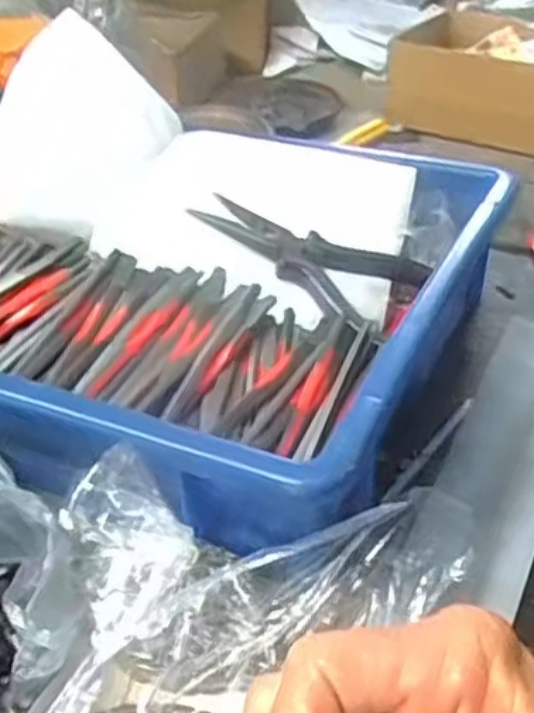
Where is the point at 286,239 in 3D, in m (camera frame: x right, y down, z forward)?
(0.011, -0.065, 0.480)

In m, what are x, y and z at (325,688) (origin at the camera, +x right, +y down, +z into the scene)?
(0.013, 0.076, 0.192)

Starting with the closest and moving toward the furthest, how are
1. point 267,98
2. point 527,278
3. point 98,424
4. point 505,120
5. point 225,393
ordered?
1. point 98,424
2. point 225,393
3. point 527,278
4. point 505,120
5. point 267,98

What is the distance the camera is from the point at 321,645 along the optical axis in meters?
0.199

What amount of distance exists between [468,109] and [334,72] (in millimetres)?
200

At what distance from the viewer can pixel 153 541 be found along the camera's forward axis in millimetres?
331

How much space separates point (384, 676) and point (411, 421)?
0.782 ft

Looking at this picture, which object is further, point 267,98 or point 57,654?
point 267,98

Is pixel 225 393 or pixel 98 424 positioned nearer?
pixel 98 424

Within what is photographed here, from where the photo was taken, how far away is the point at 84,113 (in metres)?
0.509

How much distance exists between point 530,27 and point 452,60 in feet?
0.373

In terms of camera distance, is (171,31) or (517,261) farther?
(171,31)

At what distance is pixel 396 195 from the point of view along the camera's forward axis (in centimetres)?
49.5

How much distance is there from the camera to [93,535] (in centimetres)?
33.9

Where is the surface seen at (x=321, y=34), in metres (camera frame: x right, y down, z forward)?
(0.053, -0.308, 0.835)

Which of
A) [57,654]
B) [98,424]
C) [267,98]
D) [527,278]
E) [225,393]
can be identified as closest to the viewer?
[57,654]

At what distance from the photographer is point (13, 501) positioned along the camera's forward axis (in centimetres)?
30.7

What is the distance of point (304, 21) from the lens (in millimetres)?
836

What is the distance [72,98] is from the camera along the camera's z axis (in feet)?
1.659

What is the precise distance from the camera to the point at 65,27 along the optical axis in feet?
1.635

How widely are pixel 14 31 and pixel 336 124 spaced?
30.4 cm

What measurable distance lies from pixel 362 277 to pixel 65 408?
8.37 inches

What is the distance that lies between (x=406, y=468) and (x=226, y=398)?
0.095 meters
